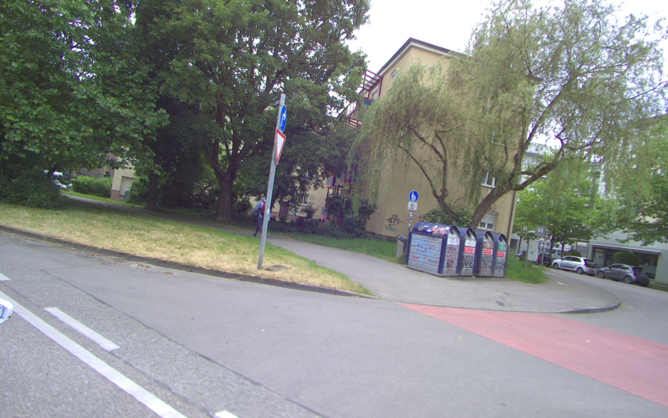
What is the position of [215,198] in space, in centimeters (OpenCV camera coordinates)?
(-1084, -172, 3088)

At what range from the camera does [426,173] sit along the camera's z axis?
1930 centimetres

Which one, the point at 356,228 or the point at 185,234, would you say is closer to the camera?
the point at 185,234

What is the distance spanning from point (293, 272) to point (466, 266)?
6.98 m

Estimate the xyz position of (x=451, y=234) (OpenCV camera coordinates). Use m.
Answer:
(3.85, 0.53, 11.44)

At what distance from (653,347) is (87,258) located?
11.6m

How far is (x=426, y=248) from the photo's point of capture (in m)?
11.7

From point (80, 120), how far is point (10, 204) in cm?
437

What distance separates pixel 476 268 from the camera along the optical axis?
12512 millimetres

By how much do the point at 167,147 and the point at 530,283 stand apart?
23.7 metres

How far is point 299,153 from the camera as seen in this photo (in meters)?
16.8

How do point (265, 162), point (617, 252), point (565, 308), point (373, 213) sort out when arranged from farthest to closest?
1. point (617, 252)
2. point (373, 213)
3. point (265, 162)
4. point (565, 308)

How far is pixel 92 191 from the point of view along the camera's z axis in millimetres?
43738

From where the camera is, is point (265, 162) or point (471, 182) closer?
point (265, 162)

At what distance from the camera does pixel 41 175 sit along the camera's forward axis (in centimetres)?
1483

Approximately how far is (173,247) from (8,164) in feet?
38.4

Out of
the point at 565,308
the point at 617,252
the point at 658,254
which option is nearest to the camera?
the point at 565,308

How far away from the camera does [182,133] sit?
1749cm

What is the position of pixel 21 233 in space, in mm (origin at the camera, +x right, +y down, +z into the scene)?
(-8078, 363, 8817)

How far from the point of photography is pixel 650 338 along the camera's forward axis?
746 cm

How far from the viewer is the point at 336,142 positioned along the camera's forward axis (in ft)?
56.4

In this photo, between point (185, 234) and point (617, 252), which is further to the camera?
point (617, 252)

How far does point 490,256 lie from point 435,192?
7049 millimetres
